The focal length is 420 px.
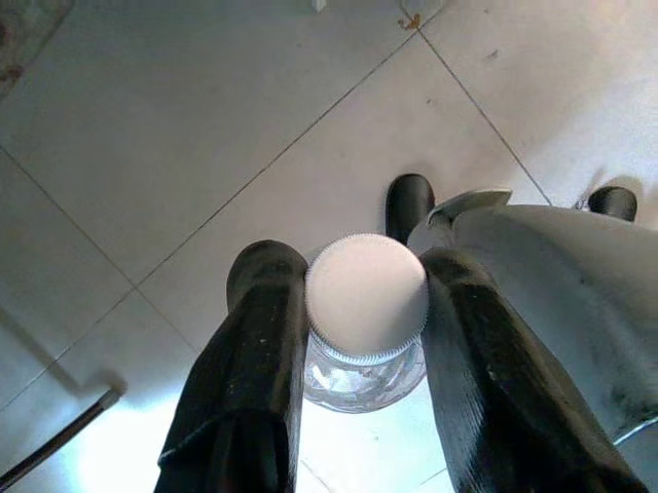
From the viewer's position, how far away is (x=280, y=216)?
64.3 centimetres

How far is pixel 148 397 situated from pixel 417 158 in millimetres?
618

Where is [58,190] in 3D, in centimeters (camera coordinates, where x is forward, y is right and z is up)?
(67.4, -44.4, 9.0)

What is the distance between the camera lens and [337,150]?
0.61 meters

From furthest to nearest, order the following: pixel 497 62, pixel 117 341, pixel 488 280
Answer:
pixel 117 341
pixel 497 62
pixel 488 280

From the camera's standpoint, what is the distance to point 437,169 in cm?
61.3

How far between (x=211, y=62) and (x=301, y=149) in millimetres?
179

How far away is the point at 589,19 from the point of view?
56.4cm

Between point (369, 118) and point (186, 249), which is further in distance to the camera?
point (186, 249)

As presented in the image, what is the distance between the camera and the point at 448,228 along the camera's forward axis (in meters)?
0.32

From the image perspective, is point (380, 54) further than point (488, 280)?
Yes

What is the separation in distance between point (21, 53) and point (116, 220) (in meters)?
0.28

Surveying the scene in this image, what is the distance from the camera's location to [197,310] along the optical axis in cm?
69.5

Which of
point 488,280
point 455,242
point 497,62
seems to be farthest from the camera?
point 497,62

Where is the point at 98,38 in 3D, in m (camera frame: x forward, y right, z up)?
(0.612, -0.345, 0.306)

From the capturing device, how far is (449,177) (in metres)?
0.61

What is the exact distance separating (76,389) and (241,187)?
49.1cm

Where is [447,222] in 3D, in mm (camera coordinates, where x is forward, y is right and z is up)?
(333, 92, 19)

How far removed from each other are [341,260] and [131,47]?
2.185 ft

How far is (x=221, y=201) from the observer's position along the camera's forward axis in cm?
64.7

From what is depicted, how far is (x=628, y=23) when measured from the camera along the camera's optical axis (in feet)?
1.84

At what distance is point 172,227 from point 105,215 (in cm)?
11.4

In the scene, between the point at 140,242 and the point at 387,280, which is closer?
the point at 387,280
